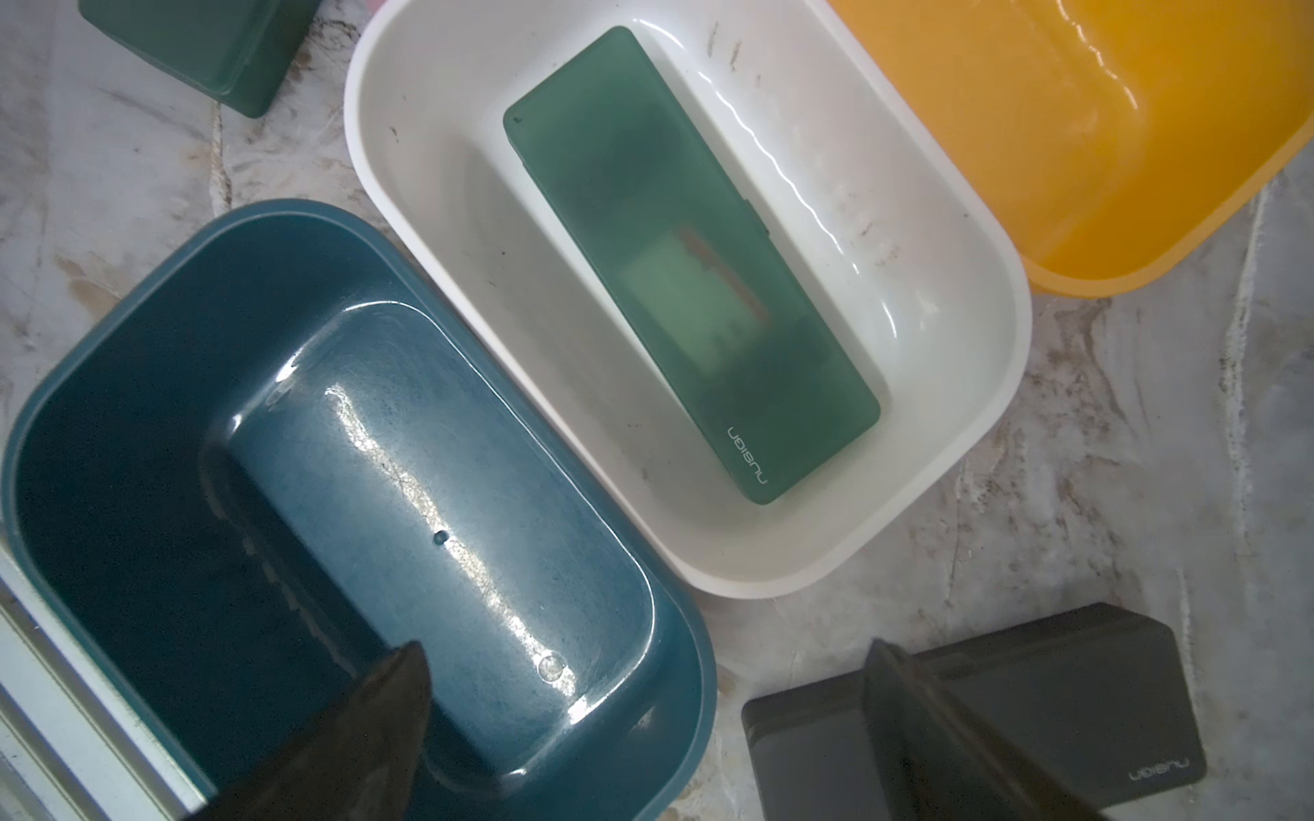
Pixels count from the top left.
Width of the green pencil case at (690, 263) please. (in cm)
7.2 centimetres.

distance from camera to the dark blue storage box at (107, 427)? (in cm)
17.5 centimetres.

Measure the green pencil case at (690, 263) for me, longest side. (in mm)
194 millimetres.

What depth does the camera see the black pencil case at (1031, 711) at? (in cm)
20.3 centimetres.

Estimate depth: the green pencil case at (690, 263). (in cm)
20.4 centimetres.

